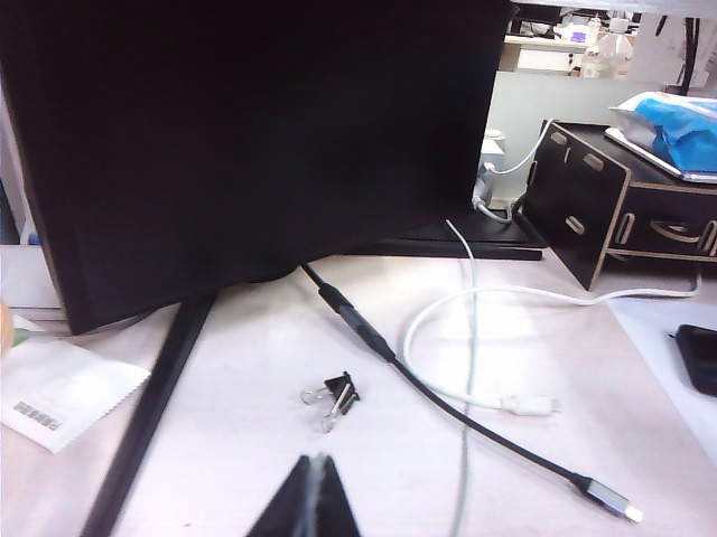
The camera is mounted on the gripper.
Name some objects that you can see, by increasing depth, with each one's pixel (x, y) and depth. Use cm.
1. black computer monitor: [171, 151]; 29.2 cm
2. white paper packet: [54, 389]; 31.5 cm
3. black binder clip: [342, 389]; 31.7 cm
4. white charging cable: [519, 405]; 33.9 cm
5. blue wipes package: [685, 129]; 44.4 cm
6. black desk organizer: [592, 198]; 48.8 cm
7. white power adapter: [491, 152]; 58.2 cm

